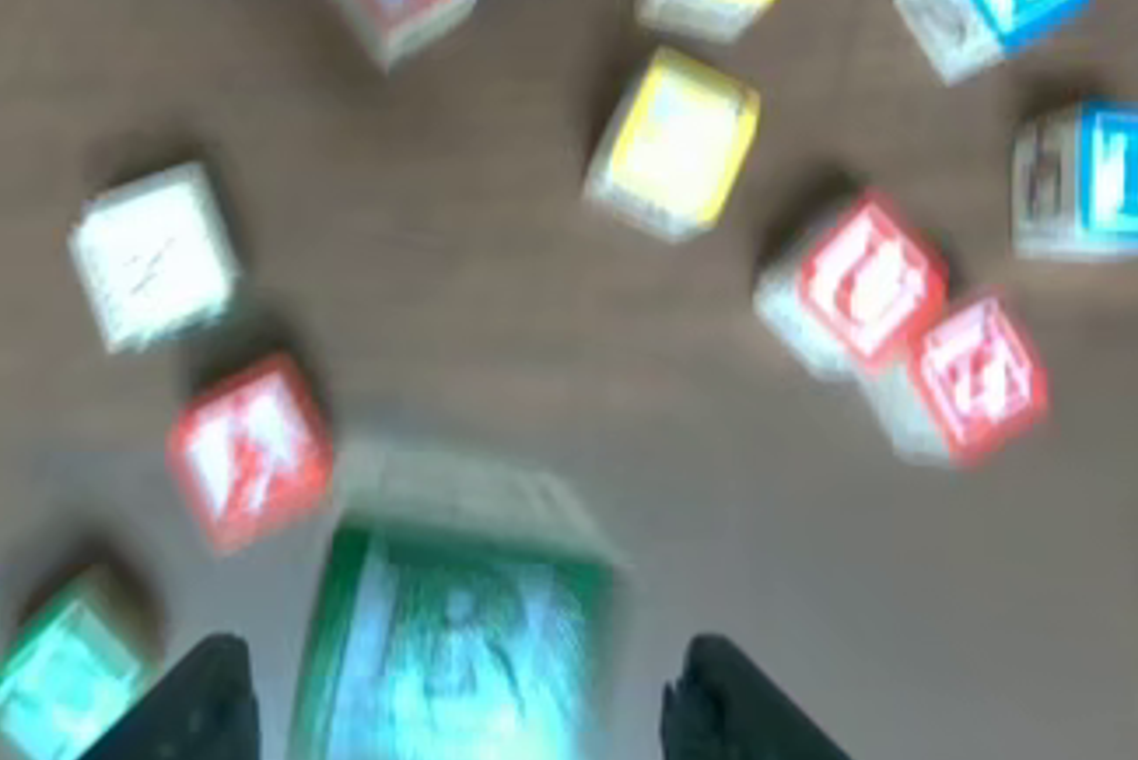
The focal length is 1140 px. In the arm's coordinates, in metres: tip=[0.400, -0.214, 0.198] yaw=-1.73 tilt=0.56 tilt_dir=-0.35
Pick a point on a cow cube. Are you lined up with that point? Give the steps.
Cow cube: at (152, 250)
Going straight down, the gripper lands at: (355, 501)
Gap right in the picture ≈ -0.049 m
Gap up in the picture ≈ 0.060 m
Picture right, in the arm's axes = (cos(yaw), sin(yaw)) = (cos(-1.73), sin(-1.73)) = (-0.159, -0.987)
Picture up, in the arm's axes = (-sin(yaw), cos(yaw)) = (0.987, -0.159)
Move = gap right × picture right + gap up × picture up = -0.049 × (-0.159, -0.987) + 0.060 × (0.987, -0.159) = (0.067, 0.039) m
Goal = tip + move = (0.400, -0.214) + (0.067, 0.039) = (0.467, -0.175) m
Distance to move = √(0.067² + 0.039²) = 0.078 m
Lined up (within 0.02 m)? 0.078 ≥ 0.02, so no
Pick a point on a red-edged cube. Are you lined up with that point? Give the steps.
Red-edged cube: at (253, 457)
Going straight down, the gripper lands at: (355, 501)
Gap right in the picture ≈ -0.024 m
Gap up in the picture ≈ 0.012 m
Picture right, in the arm's axes = (cos(yaw), sin(yaw)) = (cos(-1.73), sin(-1.73)) = (-0.159, -0.987)
Picture up, in the arm's axes = (-sin(yaw), cos(yaw)) = (0.987, -0.159)
Move = gap right × picture right + gap up × picture up = -0.024 × (-0.159, -0.987) + 0.012 × (0.987, -0.159) = (0.016, 0.022) m
Goal = tip + move = (0.400, -0.214) + (0.016, 0.022) = (0.416, -0.192) m
Distance to move = √(0.016² + 0.022²) = 0.027 m
Lined up (within 0.02 m)? 0.027 ≥ 0.02, so no
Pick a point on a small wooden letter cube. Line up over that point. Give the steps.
Small wooden letter cube: at (681, 134)
Going straight down, the gripper lands at: (355, 501)
Gap right in the picture ≈ 0.077 m
Gap up in the picture ≈ 0.090 m
Picture right, in the arm's axes = (cos(yaw), sin(yaw)) = (cos(-1.73), sin(-1.73)) = (-0.159, -0.987)
Picture up, in the arm's axes = (-sin(yaw), cos(yaw)) = (0.987, -0.159)
Move = gap right × picture right + gap up × picture up = 0.077 × (-0.159, -0.987) + 0.090 × (0.987, -0.159) = (0.077, -0.090) m
Goal = tip + move = (0.400, -0.214) + (0.077, -0.090) = (0.477, -0.304) m
Distance to move = √(0.077² + (-0.090)²) = 0.118 m
Lined up to begin with (within 0.02 m)? 0.118 ≥ 0.02, so no
